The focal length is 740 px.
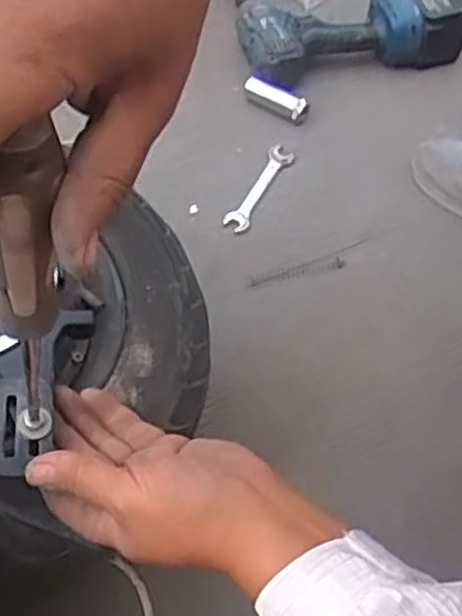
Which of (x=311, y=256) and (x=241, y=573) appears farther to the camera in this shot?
(x=311, y=256)

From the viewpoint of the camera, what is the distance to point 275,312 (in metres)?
0.736

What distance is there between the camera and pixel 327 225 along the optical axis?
2.678 feet

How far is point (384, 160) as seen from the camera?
0.878 metres

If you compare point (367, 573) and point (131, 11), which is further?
point (367, 573)

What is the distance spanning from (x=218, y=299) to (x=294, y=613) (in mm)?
439

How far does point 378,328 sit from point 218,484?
41.5 cm

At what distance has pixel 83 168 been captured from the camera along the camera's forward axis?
0.726ft

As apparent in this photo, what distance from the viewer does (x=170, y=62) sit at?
227mm

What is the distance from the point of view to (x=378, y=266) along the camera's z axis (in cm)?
78.0

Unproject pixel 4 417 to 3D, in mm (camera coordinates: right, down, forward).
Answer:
(-121, 58, 389)

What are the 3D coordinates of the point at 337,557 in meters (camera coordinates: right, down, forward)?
(0.049, 0.116, 0.340)

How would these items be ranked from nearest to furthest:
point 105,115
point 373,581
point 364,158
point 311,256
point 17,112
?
point 17,112
point 105,115
point 373,581
point 311,256
point 364,158

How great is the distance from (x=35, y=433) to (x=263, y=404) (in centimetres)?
32.3

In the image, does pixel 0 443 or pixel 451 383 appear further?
pixel 451 383

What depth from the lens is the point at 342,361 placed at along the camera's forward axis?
0.713 metres

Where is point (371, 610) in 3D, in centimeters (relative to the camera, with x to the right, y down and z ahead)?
(6.1, 13.2, 31.9)

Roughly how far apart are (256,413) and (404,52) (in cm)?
52.2

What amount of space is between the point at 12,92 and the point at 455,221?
2.304 feet

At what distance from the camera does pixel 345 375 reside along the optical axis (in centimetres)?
70.6

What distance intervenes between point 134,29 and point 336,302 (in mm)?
563

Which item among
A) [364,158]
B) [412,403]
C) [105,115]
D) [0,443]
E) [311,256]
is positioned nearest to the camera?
[105,115]

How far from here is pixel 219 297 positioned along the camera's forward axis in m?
0.742
